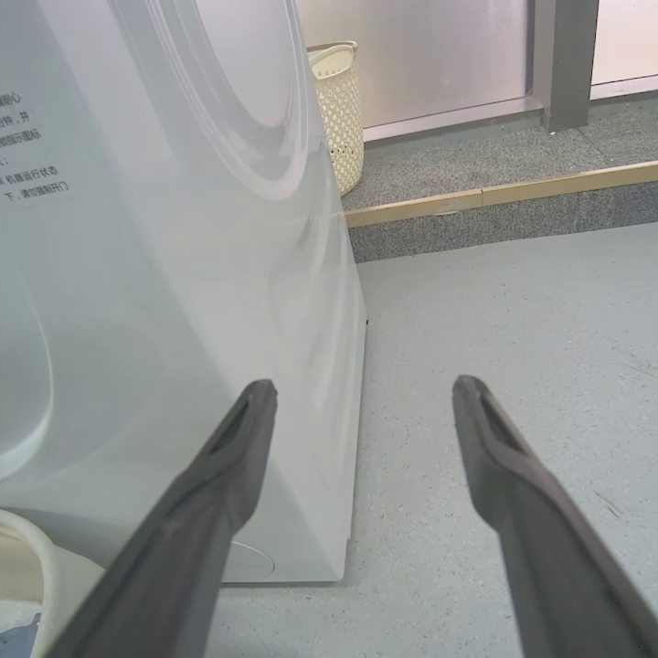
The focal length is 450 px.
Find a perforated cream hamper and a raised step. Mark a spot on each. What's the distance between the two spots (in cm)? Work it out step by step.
Perforated cream hamper: pixel (336, 110), depth ≈ 82.1 cm
Raised step: pixel (603, 174), depth ≈ 83.1 cm
Offset in the image plane ≈ 50.7 cm
Depth offset = 83.1 - 82.1 = 1.0 cm
Total distance = sqrt(offset in the image plane^2 + depth offset^2) = sqrt(50.7^2 + 1.0^2) = 50.7 cm
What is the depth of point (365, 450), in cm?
59.8
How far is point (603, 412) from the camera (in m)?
0.572
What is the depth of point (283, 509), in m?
0.351
